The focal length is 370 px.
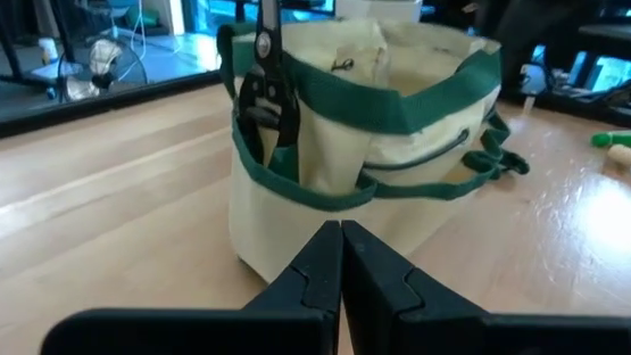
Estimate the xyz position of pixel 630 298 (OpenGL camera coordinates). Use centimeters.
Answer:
(21.0, -8.1, -25.2)

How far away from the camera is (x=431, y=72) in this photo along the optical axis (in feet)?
0.925

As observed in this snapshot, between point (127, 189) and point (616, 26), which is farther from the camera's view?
point (616, 26)

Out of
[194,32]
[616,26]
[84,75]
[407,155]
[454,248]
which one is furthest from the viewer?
[194,32]

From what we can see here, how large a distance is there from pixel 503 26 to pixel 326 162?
0.275 m

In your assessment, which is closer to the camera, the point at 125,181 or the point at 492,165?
the point at 492,165

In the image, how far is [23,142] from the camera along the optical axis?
389mm

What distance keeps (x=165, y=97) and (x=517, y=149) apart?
482 mm

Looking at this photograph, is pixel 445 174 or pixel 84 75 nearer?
pixel 445 174

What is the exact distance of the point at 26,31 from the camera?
10.387ft

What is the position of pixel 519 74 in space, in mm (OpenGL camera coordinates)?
(330, 167, -602)

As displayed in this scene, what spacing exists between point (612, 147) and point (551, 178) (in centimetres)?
10.1

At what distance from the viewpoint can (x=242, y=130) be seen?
0.197 meters

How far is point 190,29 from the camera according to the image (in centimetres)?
453.7

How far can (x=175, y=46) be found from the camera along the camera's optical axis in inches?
164.68

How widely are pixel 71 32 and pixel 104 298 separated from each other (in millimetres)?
3925

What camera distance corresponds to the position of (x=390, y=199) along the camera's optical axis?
0.183m

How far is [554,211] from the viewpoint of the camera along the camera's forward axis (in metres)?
0.338

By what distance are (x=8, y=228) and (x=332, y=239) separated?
300 millimetres

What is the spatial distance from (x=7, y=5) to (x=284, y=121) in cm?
391.1

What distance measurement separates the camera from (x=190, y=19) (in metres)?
4.495

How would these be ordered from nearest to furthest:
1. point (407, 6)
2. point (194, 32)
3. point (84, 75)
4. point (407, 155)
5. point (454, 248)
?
point (407, 155) → point (454, 248) → point (407, 6) → point (84, 75) → point (194, 32)

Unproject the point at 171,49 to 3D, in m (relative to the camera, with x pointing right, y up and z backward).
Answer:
(-1.636, 1.448, -4.076)
